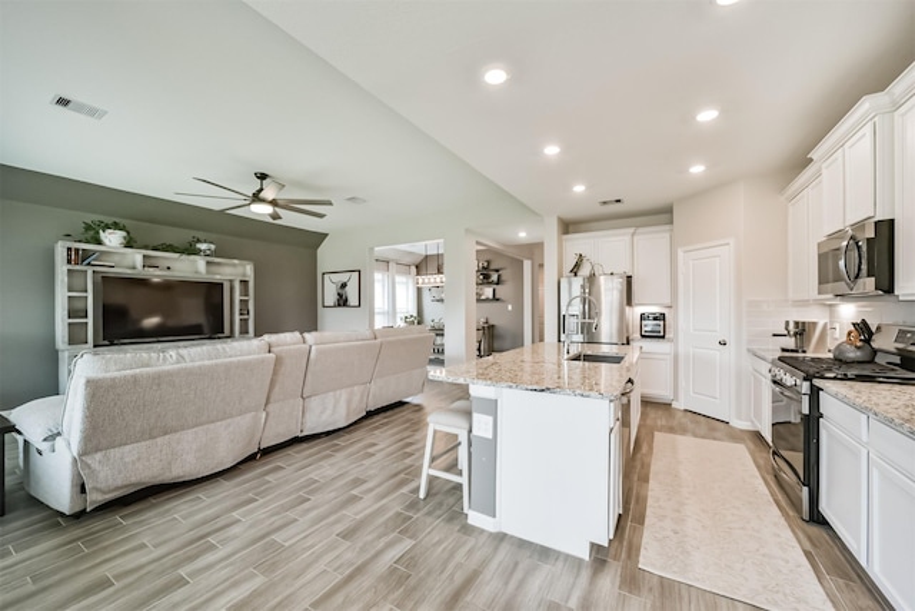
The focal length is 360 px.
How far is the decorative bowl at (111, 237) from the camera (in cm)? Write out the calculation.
Edge pixels: (98, 235), (127, 238)
Physical size ~ 38.7 cm
Size in the image = sqrt((127 - 98)**2 + (238 - 235)**2) = 29 px
Depth = focal length * physical size / size in the image = 360 * 38.7 / 29 = 480.4 cm
